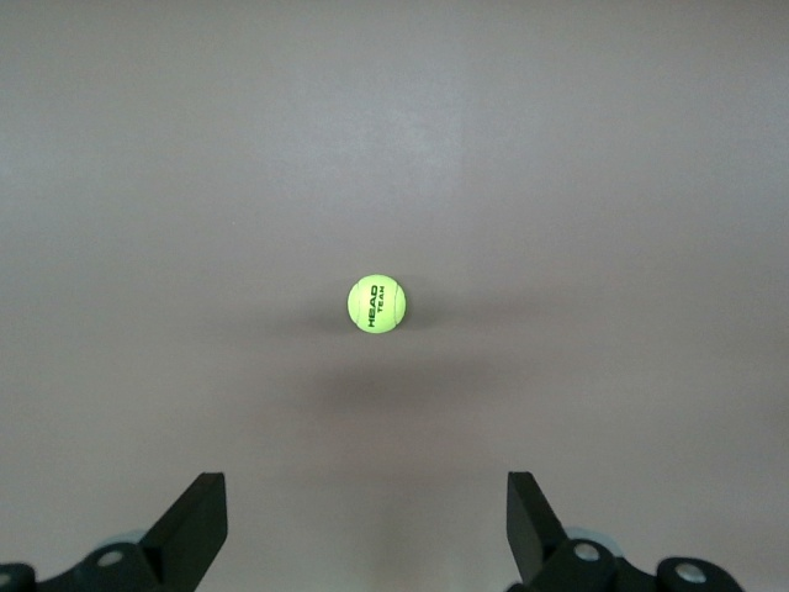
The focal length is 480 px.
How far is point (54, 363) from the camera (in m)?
0.598
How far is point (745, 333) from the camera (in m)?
0.587
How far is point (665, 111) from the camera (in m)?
0.539
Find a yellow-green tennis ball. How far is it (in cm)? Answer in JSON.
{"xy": [376, 299], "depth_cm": 52.0}
